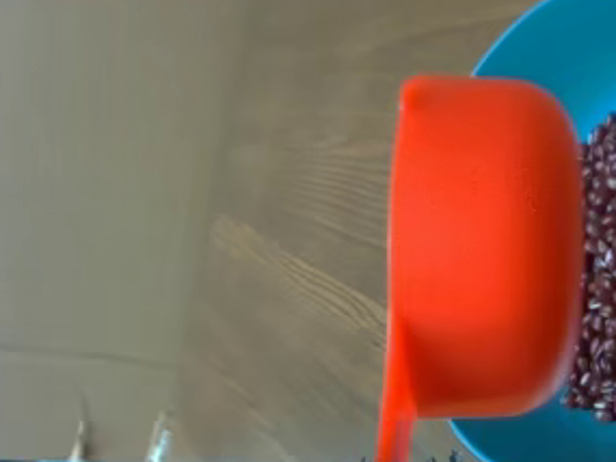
The surface at column 537, row 432: more than 60 cm from the lens or not? Reply YES or NO. -> NO.
please estimate depth for the surface at column 545, row 260 -> 8.4 cm.
From this vantage point, how far off is the surface at column 472, row 33? -> 47.3 cm.
